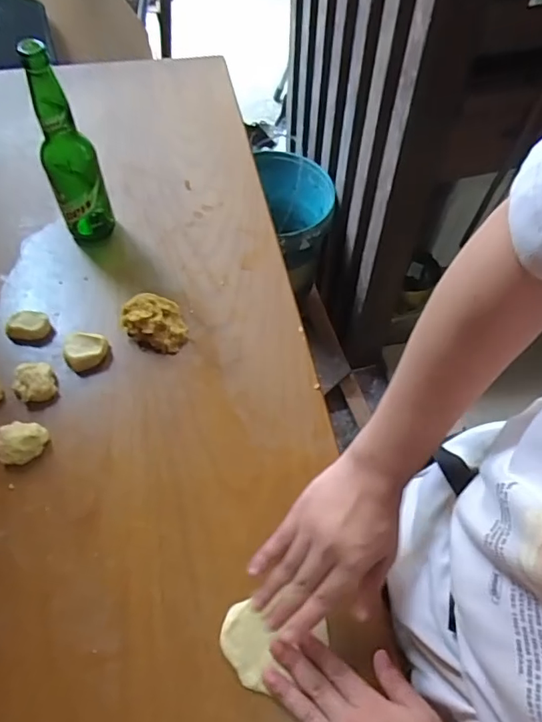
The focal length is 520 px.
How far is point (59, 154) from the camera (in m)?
0.565
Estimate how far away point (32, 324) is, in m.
0.597
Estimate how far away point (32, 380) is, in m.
0.558
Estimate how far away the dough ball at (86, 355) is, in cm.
59.3
